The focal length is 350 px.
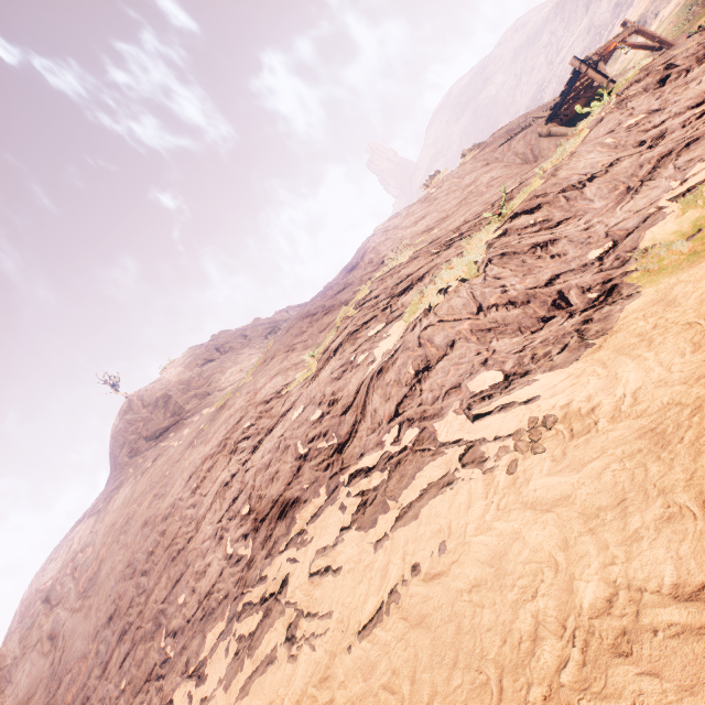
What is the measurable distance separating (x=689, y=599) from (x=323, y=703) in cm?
298

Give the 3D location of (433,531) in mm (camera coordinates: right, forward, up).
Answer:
(793, 3451, -1753)

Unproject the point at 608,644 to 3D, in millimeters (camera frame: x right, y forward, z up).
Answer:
(1149, 1581, -1312)

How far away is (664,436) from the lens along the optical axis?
7.53 feet

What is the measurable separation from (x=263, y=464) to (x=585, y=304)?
791 centimetres

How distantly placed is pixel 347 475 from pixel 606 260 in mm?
4989

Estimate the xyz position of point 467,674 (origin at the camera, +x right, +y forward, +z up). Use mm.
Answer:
(686, 2100, -1919)

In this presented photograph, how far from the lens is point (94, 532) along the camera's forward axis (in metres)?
19.1

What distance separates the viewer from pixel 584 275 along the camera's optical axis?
16.3ft

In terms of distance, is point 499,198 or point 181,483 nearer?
point 499,198

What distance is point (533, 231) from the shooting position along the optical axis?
647 cm

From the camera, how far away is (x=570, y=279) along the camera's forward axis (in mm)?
5066

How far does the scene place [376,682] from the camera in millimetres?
2693

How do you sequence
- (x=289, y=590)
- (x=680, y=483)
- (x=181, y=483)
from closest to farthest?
(x=680, y=483), (x=289, y=590), (x=181, y=483)

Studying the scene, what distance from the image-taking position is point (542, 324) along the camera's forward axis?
4.87m

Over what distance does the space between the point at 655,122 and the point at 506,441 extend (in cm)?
731

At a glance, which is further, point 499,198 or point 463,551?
point 499,198

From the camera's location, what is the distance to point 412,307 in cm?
705

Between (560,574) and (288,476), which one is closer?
(560,574)

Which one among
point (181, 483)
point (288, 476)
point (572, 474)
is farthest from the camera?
point (181, 483)

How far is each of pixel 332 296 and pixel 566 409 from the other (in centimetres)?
1289

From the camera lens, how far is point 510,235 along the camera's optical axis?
6711 mm

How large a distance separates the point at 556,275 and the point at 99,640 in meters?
18.5
